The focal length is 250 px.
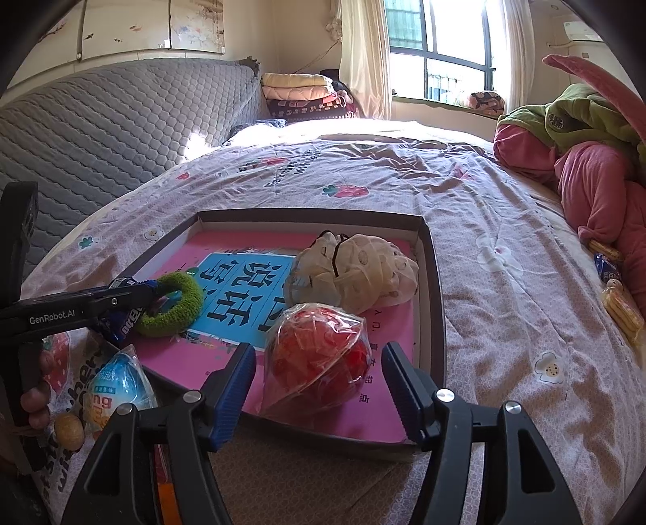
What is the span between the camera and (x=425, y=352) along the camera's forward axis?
0.458 feet

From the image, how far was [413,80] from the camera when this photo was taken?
2.218 metres

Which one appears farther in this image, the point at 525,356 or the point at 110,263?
the point at 110,263

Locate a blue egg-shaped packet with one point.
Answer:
(117, 384)

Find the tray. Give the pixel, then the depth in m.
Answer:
[436, 282], 0.159 m

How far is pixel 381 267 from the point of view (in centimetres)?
15.6

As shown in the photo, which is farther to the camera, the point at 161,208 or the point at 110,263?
the point at 161,208

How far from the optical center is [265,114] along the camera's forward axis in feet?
4.796

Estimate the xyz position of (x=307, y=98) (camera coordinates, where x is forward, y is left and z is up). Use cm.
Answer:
(142.0, 9.5, 132.3)

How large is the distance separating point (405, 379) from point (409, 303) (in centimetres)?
10.5

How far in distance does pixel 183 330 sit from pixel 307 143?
68.8cm

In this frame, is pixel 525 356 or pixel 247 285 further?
pixel 247 285

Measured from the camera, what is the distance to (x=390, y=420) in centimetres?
11.3

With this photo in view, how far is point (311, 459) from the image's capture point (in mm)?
107

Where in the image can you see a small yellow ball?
(68, 430)

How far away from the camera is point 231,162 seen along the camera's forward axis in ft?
1.858

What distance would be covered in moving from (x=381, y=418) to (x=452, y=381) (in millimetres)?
55

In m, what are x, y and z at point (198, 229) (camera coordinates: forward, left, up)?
(0.321, 0.175, 0.076)

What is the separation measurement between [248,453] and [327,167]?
50.2 cm

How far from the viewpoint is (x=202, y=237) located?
1.011 feet
